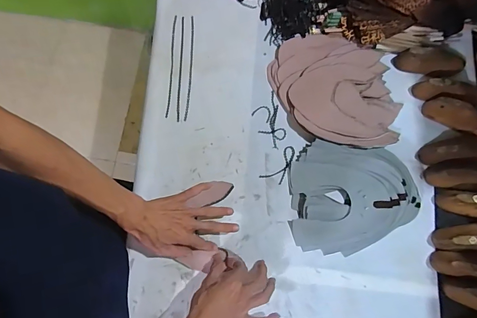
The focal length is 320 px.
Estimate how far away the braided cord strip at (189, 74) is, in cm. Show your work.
Edges: (193, 18), (186, 121)
True size ≈ 21.8 cm
Size in the image = √((193 − 186)² + (121 − 18)²) = 103 px
Distance from the camera = focal length × true size / size in the image = 320 × 21.8 / 103 = 67.7 cm
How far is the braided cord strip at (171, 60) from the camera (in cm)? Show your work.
Edges: (175, 15), (167, 118)
True size ≈ 21.5 cm
Size in the image = √((175 − 167)² + (118 − 15)²) = 103 px
Distance from the camera = focal length × true size / size in the image = 320 × 21.5 / 103 = 66.8 cm
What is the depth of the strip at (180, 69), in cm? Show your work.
Edges: (183, 16), (177, 121)
True size ≈ 22.1 cm
Size in the image = √((183 − 177)² + (121 − 16)²) = 105 px
Distance from the camera = focal length × true size / size in the image = 320 × 22.1 / 105 = 67.4 cm
